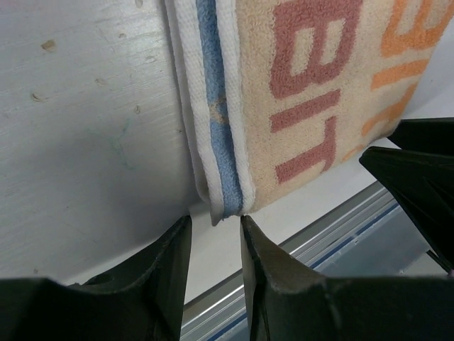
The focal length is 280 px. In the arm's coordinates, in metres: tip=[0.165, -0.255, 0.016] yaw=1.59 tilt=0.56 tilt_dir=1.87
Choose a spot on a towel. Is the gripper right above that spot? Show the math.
Towel: pixel (291, 84)
Where the gripper would land: (208, 207)
Offset right in the picture ≈ 0.030 m
Offset up in the picture ≈ 0.071 m
Picture right, in the arm's axes = (cos(yaw), sin(yaw)) = (cos(1.59), sin(1.59)) = (-0.019, 1.000)
Picture up, in the arm's axes = (-sin(yaw), cos(yaw)) = (-1.000, -0.019)
Move = offset right × picture right + offset up × picture up = 0.030 × (-0.019, 1.000) + 0.071 × (-1.000, -0.019) = (-0.072, 0.029) m
Goal = tip + move = (0.165, -0.255) + (-0.072, 0.029) = (0.093, -0.226) m
Length of the move = √((-0.072)² + 0.029²) = 0.078 m
Lined up (within 0.02 m)? 0.078 ≥ 0.02, so no
